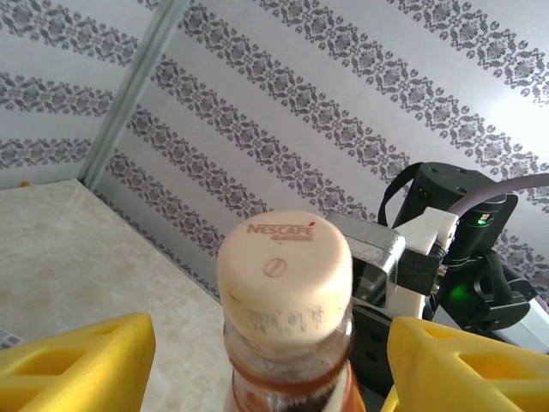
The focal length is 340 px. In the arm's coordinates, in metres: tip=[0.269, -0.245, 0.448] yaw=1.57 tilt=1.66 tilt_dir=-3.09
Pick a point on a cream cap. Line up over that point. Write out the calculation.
Cream cap: at (284, 270)
Going straight down, the gripper lands at: (271, 332)
Gap right in the image ≈ -0.013 m (measured parallel to the ground, though from here the point appears right of the landing spot)
Gap up in the image ≈ -0.013 m (measured parallel to the ground, though from here the point appears above the landing spot)
Image right, in the arm's axes = (cos(yaw), sin(yaw)) = (cos(1.57), sin(1.57)) = (0.001, 1.000)
Image up, in the arm's axes = (-sin(yaw), cos(yaw)) = (-1.000, 0.001)
Move = gap right × image right + gap up × image up = -0.013 × (0.001, 1.000) + (-0.013) × (-1.000, 0.001) = (0.013, -0.013) m
New position = tip + move = (0.269, -0.245) + (0.013, -0.013) = (0.282, -0.258) m
Length of the move = √(0.013² + (-0.013)²) = 0.018 m
Lined up before moving (within 0.02 m)? 0.018 < 0.02, so yes
